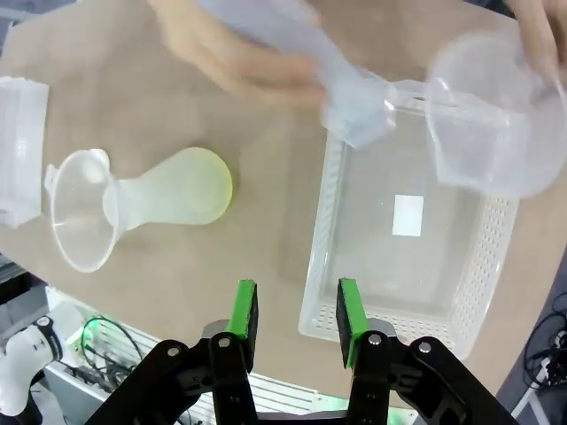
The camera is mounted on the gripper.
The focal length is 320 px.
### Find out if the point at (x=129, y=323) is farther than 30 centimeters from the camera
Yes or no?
Yes

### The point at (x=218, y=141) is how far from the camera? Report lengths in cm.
41.2

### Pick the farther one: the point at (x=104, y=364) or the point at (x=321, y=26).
point at (x=104, y=364)

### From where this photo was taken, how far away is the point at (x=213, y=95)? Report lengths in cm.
40.0

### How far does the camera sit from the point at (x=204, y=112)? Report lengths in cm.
40.8

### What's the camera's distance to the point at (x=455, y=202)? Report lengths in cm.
36.0

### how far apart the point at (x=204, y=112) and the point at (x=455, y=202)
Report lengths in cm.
34.7

